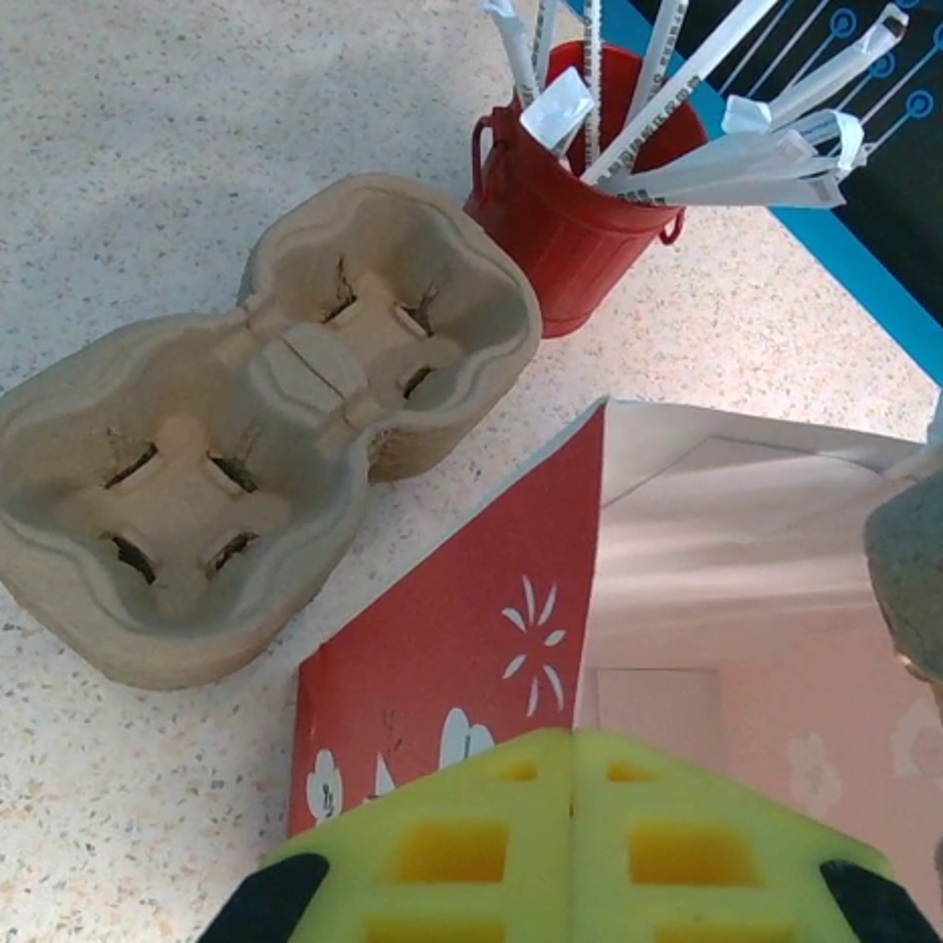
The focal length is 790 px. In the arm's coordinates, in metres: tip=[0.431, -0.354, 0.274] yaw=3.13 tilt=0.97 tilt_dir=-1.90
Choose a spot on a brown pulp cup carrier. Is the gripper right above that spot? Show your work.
Brown pulp cup carrier: pixel (164, 489)
Where the gripper would land: (299, 815)
Error right in the image ≈ -0.069 m
Error up in the image ≈ 0.103 m
Image right, in the arm's axes = (cos(yaw), sin(yaw)) = (cos(3.13), sin(3.13)) = (-1.000, 0.012)
Image up, in the arm's axes = (-sin(yaw), cos(yaw)) = (-0.012, -1.000)
Move = error right × image right + error up × image up = -0.069 × (-1.000, 0.012) + 0.103 × (-0.012, -1.000) = (0.068, -0.104) m
Target = tip + move = (0.431, -0.354) + (0.068, -0.104) = (0.499, -0.458) m
Length of the move = √(0.068² + (-0.104)²) = 0.124 m
Lined up (within 0.02 m)? 0.124 ≥ 0.02, so no
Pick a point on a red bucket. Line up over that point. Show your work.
Red bucket: pixel (568, 233)
Where the gripper would land: (299, 815)
Error right in the image ≈ 0.070 m
Error up in the image ≈ 0.242 m
Image right, in the arm's axes = (cos(yaw), sin(yaw)) = (cos(3.13), sin(3.13)) = (-1.000, 0.012)
Image up, in the arm's axes = (-sin(yaw), cos(yaw)) = (-0.012, -1.000)
Move = error right × image right + error up × image up = 0.070 × (-1.000, 0.012) + 0.242 × (-0.012, -1.000) = (-0.073, -0.241) m
Target = tip + move = (0.431, -0.354) + (-0.073, -0.241) = (0.358, -0.595) m
Length of the move = √((-0.073)² + (-0.241)²) = 0.252 m
Already lined up (within 0.02 m)? 0.252 ≥ 0.02, so no
